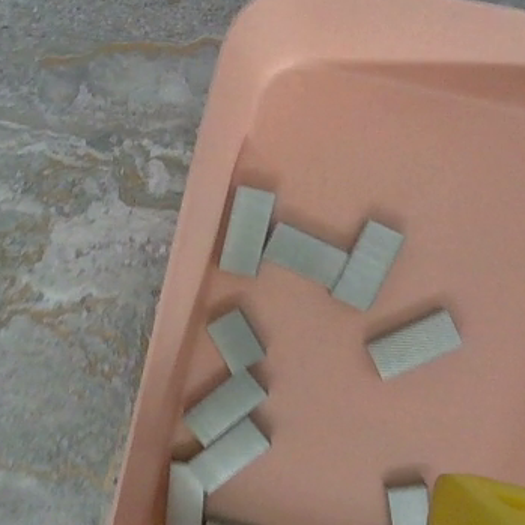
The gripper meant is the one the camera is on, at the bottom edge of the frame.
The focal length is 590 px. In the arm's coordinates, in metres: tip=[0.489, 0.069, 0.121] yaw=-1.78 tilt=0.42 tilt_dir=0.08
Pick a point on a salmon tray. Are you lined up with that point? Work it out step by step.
Salmon tray: at (166, 375)
Going straight down, the gripper lands at: (241, 383)
Offset right in the image ≈ -0.020 m
Offset up in the image ≈ 0.006 m
Image right, in the arm's axes = (cos(yaw), sin(yaw)) = (cos(-1.78), sin(-1.78)) = (-0.208, -0.978)
Image up, in the arm's axes = (-sin(yaw), cos(yaw)) = (0.978, -0.208)
Move = offset right · image right + offset up · image up = -0.020 · (-0.208, -0.978) + 0.006 · (0.978, -0.208) = (0.010, 0.018) m
Target = tip + move = (0.489, 0.069) + (0.010, 0.018) = (0.499, 0.087) m
Length of the move = √(0.010² + 0.018²) = 0.021 m
Lined up (within 0.02 m)? 0.021 ≥ 0.02, so no
